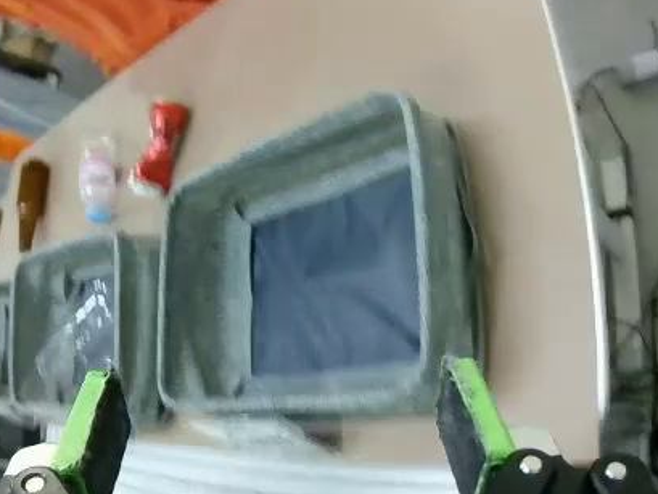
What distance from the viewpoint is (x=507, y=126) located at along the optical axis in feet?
1.43

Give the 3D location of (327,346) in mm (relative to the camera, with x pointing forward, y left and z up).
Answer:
(499, 1, -86)

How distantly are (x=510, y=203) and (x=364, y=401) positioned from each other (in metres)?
0.18

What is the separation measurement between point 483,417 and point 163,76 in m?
0.81

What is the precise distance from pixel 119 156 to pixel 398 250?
0.55 meters

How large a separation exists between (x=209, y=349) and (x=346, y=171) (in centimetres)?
22.0

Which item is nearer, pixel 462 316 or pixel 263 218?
pixel 462 316

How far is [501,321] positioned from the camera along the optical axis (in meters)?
0.41

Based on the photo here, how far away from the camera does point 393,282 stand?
0.47 meters

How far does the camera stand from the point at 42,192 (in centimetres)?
102.9

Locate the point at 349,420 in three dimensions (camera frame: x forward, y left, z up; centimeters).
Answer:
(46.4, -1.9, -14.2)

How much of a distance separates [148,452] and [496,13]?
2.632 ft

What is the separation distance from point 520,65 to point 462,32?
7.0cm

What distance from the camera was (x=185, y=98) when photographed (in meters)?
0.76

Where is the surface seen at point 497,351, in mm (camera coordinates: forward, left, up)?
(403, -122, -75)

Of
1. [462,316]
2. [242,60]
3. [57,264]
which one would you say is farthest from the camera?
[57,264]

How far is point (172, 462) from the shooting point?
2.726 feet

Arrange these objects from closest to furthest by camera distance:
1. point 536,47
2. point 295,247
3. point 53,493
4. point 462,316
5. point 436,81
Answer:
point 53,493
point 462,316
point 536,47
point 436,81
point 295,247

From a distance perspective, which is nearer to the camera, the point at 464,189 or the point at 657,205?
the point at 464,189

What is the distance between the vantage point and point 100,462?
4.50 inches

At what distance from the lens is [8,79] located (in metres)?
2.86

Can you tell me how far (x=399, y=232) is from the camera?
47.9 cm

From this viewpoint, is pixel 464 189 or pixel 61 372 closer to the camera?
pixel 464 189
